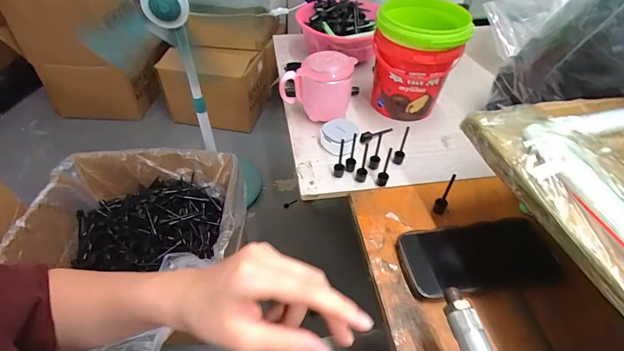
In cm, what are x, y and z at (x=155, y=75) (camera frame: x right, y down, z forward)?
(-75.1, -47.8, 160.7)

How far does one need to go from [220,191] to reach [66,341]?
24.65 inches

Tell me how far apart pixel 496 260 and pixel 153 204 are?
2.550ft

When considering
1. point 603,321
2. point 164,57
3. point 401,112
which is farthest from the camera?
point 164,57

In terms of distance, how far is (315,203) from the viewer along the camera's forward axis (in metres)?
1.318

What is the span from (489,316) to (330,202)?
37.55 inches

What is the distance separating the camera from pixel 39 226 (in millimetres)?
755

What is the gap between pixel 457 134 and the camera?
537 mm

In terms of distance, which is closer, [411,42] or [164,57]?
[411,42]

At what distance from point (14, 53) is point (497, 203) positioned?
210.4 cm

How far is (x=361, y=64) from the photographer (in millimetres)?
669

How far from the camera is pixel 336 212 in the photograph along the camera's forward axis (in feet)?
4.122

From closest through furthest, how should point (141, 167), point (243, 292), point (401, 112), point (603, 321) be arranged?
point (243, 292)
point (603, 321)
point (401, 112)
point (141, 167)

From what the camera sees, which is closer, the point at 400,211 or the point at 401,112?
the point at 400,211

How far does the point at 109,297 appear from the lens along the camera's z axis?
11.05 inches

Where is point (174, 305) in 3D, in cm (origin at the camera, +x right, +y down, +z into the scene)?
(-10.0, 9.4, 24.3)

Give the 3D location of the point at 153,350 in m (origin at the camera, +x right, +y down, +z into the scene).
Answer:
(-0.272, 0.298, 0.573)

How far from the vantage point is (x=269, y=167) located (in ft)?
4.973

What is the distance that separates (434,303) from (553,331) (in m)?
0.113

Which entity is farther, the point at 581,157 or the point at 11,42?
the point at 11,42

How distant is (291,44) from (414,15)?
0.296 meters

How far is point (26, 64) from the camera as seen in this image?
5.292ft

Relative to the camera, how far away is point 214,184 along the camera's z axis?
2.981ft
